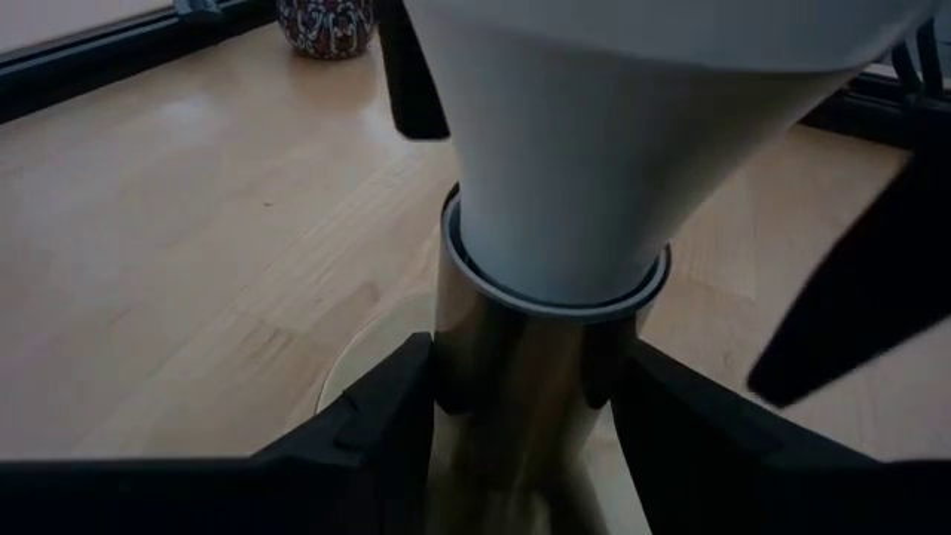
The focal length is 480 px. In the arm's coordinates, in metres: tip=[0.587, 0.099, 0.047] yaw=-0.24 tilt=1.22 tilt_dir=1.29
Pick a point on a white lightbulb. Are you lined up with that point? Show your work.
White lightbulb: pixel (596, 149)
Going straight down, the gripper lands at: (506, 417)
Error right in the picture ≈ -0.004 m
Error up in the picture ≈ -0.024 m (measured in the arm's xy plane; from this camera angle, the point appears above the landing spot)
Picture right, in the arm's axes = (cos(yaw), sin(yaw)) = (cos(-0.24), sin(-0.24)) = (0.971, -0.238)
Picture up, in the arm's axes = (-sin(yaw), cos(yaw)) = (0.238, 0.971)
Move = error right × picture right + error up × picture up = -0.004 × (0.971, -0.238) + (-0.024) × (0.238, 0.971) = (-0.010, -0.022) m
Target = tip + move = (0.587, 0.099) + (-0.010, -0.022) = (0.577, 0.077) m
Distance to move = √((-0.010)² + (-0.022)²) = 0.024 m
Lined up (within 0.02 m)? 0.024 ≥ 0.02, so no
